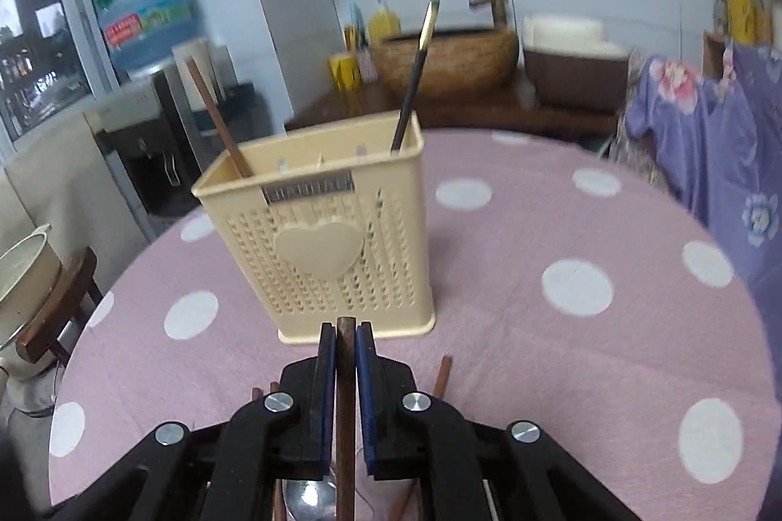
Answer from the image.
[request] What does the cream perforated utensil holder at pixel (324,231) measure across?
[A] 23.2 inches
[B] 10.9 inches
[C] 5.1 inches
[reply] [C] 5.1 inches
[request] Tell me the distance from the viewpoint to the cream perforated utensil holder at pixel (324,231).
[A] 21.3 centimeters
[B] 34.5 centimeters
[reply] [A] 21.3 centimeters
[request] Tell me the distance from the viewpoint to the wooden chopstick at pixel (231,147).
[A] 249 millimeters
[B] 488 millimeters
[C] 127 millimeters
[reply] [A] 249 millimeters
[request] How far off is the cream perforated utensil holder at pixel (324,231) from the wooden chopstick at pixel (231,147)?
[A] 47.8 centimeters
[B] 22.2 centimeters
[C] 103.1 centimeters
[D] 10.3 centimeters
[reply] [D] 10.3 centimeters
